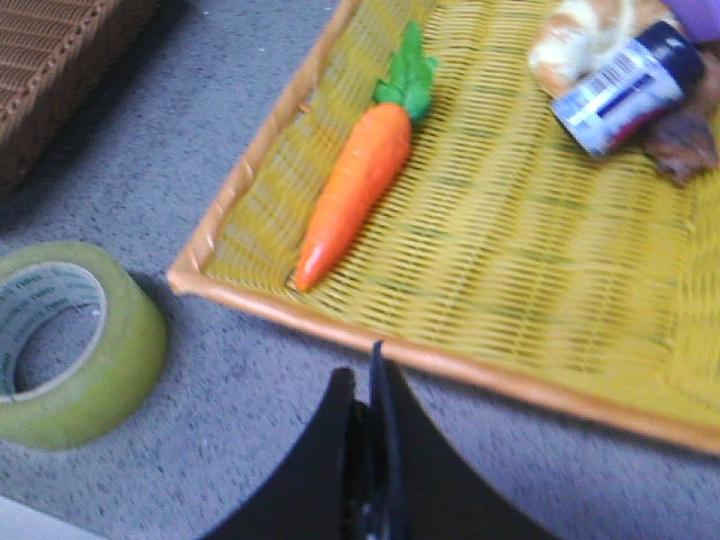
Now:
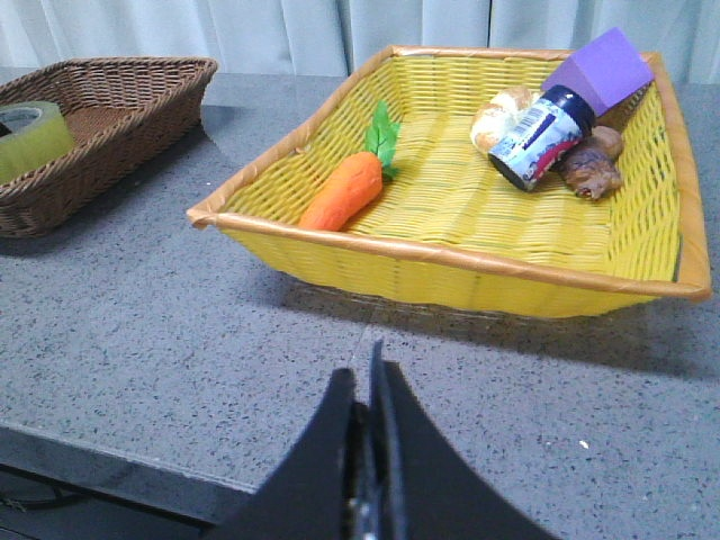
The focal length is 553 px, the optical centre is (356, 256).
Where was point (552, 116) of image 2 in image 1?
[646, 75]
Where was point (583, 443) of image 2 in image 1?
out of view
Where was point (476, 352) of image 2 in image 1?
[513, 424]
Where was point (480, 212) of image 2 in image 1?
[530, 190]
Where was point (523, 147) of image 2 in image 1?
[599, 113]
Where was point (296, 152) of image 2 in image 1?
[300, 112]
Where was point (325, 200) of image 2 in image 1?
[339, 194]
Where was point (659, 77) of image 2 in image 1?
out of view
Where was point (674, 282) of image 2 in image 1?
out of view
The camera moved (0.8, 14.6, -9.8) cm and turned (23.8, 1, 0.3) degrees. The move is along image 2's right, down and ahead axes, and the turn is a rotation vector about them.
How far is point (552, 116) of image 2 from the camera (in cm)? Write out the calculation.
Match in image 1: (646, 75)
Lens distortion: small
With the camera's turn undone = (646, 75) rotated by (-23.8, -1, -0.3) degrees = (621, 310)
Disparity in y = 310 − 116 = 194 px
Pixels from centre = 310 − 256 = 54 px
Depth = (focal length × move down − pixels from centre × move ahead) / disparity = (553 × 14.6 − 54 × (-9.8)) / 194 = (8073.8 − (-529.2)) / 194 = 8603 / 194 = 44.3 cm
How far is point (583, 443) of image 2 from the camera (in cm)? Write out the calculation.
Match in image 1: out of view, so can't triangulate
Depth ≈ 28.0 cm
